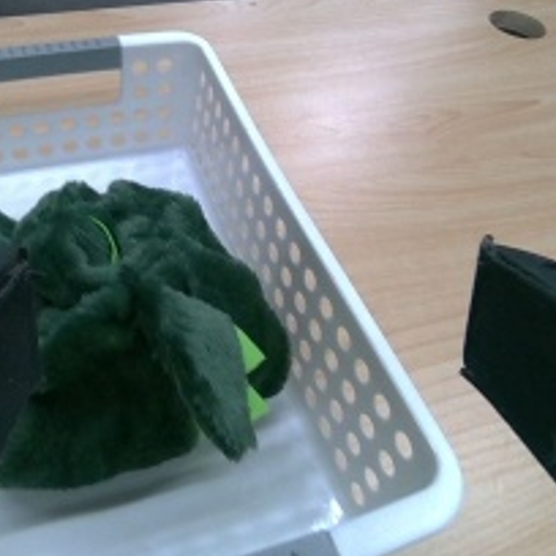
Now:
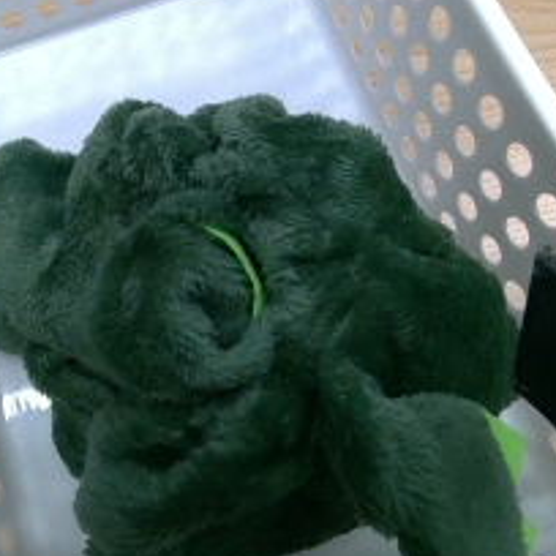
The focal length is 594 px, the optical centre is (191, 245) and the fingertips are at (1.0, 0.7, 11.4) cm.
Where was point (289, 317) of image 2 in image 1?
[129, 259]
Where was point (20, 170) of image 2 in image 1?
out of view
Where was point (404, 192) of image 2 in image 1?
[203, 220]
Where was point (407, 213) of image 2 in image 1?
[203, 231]
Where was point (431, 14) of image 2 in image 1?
[242, 160]
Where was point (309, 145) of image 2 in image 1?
[155, 195]
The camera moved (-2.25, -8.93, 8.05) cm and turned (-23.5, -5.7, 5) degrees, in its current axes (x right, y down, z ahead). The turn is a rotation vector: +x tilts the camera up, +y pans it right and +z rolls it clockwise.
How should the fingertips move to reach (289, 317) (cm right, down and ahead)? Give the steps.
In image 1: (129, 259)
Lens distortion: small
Corrected for the turn = (129, 259) rotated by (23.5, 5.7, -5) degrees = (177, 7)
Parallax in y = 7 - 317 = -310 px
Pixels from centre = 7 - 245 = -238 px
Depth = (focal length * move down - pixels from centre * move ahead) / parallax = (594 * (-8.93) - (-238) * 8.05) / (-310) = (-5304.42 - (-1915.9)) / (-310) = -3388.52 / (-310) = 10.9 cm
Right of the camera = (x - centre x) * depth / focal length = (289 - 191) * 10.9 / 594 = 1.8 cm
Down from the camera = (y - centre y) * depth / focal length = (317 - 245) * 10.9 / 594 = 1.3 cm
From the fingertips = (right, down, depth) - fingertips = (1.8, 1.3, 10.9) - (1.0, 0.7, 11.4) = (0.8, 0.6, -0.5) cm
Between the fingers? yes
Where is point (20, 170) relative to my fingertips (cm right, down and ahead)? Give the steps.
In image 1: out of view, so can't triangulate
Estimated depth ≈ 16.3 cm
Right of the camera = (x - centre x) * depth / focal length = (20 - 191) * 16.3 / 594 = -4.7 cm
Down from the camera = (y - centre y) * depth / focal length = (170 - 245) * 16.3 / 594 = -2.1 cm
From the fingertips = (right, down, depth) - fingertips = (-4.7, -2.1, 16.3) - (1.0, 0.7, 11.4) = (-5.7, -2.8, 4.9) cm
Between the fingers? no
